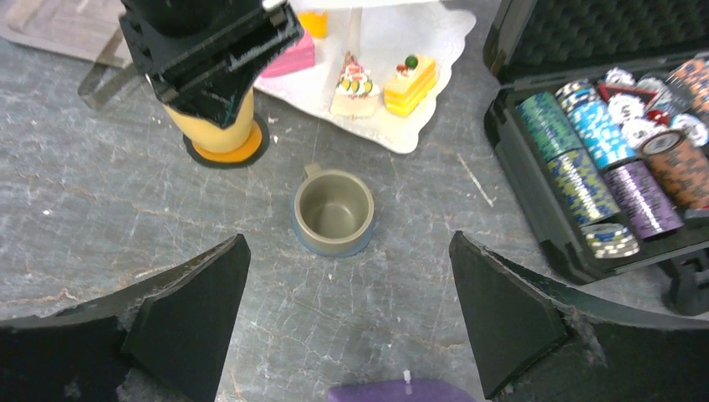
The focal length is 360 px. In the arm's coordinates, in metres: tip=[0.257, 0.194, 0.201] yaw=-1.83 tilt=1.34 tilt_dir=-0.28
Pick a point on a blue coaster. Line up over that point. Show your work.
Blue coaster: at (326, 255)
Going straight down, the gripper lands at: (330, 314)
Offset right in the picture ≈ -0.006 m
Offset up in the picture ≈ 0.051 m
Picture right, in the arm's axes = (cos(yaw), sin(yaw)) = (cos(-1.83), sin(-1.83)) = (-0.256, -0.967)
Picture up, in the arm's axes = (-sin(yaw), cos(yaw)) = (0.967, -0.256)
Move = offset right × picture right + offset up × picture up = -0.006 × (-0.256, -0.967) + 0.051 × (0.967, -0.256) = (0.051, -0.007) m
Goal = tip + move = (0.257, 0.194) + (0.051, -0.007) = (0.308, 0.187) m
Length of the move = √(0.051² + (-0.007)²) = 0.051 m
Lined up before the move (within 0.02 m)? 0.051 ≥ 0.02, so no
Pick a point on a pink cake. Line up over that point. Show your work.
Pink cake: at (296, 60)
Going straight down, the gripper lands at: (330, 314)
Offset right in the picture ≈ -0.049 m
Offset up in the picture ≈ 0.273 m
Picture right, in the arm's axes = (cos(yaw), sin(yaw)) = (cos(-1.83), sin(-1.83)) = (-0.256, -0.967)
Picture up, in the arm's axes = (-sin(yaw), cos(yaw)) = (0.967, -0.256)
Move = offset right × picture right + offset up × picture up = -0.049 × (-0.256, -0.967) + 0.273 × (0.967, -0.256) = (0.277, -0.023) m
Goal = tip + move = (0.257, 0.194) + (0.277, -0.023) = (0.534, 0.171) m
Length of the move = √(0.277² + (-0.023)²) = 0.278 m
Lined up before the move (within 0.02 m)? 0.278 ≥ 0.02, so no
